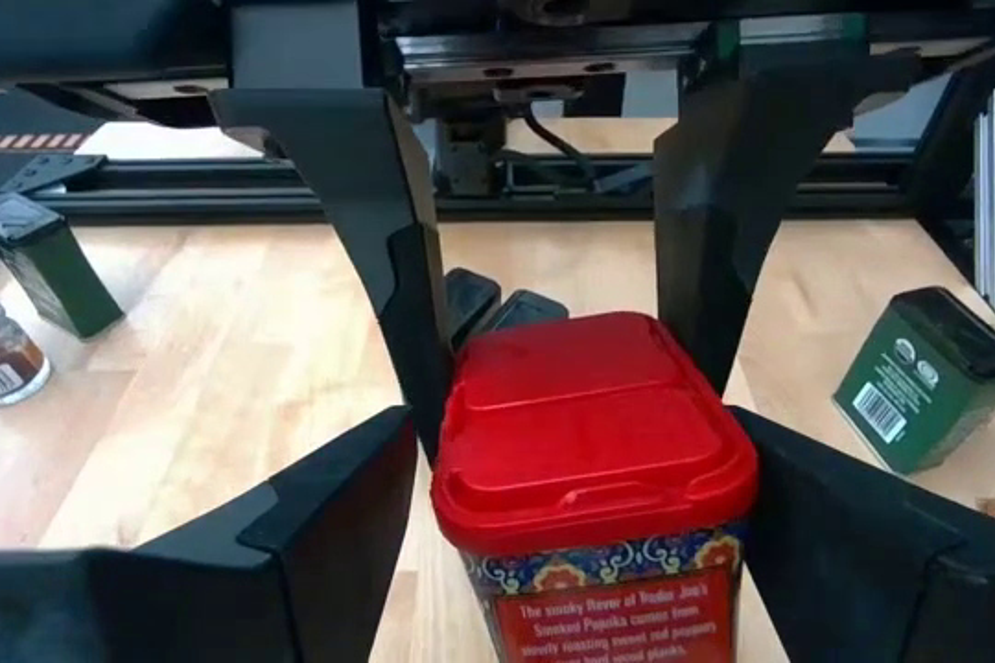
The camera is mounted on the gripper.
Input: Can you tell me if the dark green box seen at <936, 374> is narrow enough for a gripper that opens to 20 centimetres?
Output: yep
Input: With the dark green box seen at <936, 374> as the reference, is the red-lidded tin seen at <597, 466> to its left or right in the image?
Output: left
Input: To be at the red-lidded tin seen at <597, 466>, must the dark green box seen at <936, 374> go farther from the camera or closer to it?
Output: closer
